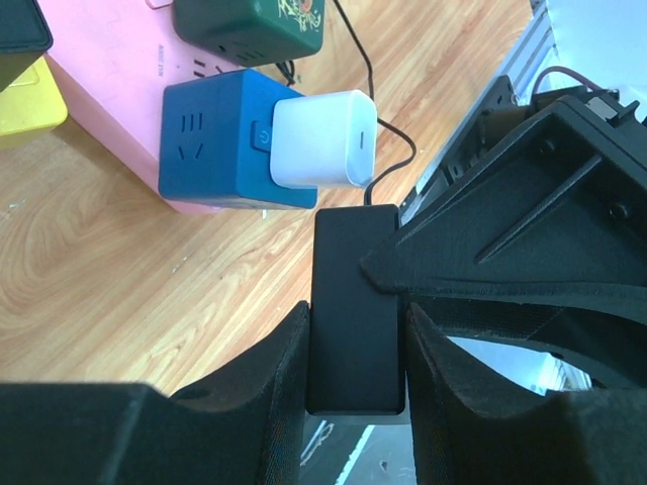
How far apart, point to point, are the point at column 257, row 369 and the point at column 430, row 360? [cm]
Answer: about 3 centimetres
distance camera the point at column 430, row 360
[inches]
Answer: about 3 inches
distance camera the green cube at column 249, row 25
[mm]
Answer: about 210 millimetres
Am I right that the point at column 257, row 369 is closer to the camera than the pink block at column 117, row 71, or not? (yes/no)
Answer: yes
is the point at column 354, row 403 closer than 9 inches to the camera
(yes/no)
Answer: yes
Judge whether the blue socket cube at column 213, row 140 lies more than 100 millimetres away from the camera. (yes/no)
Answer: yes
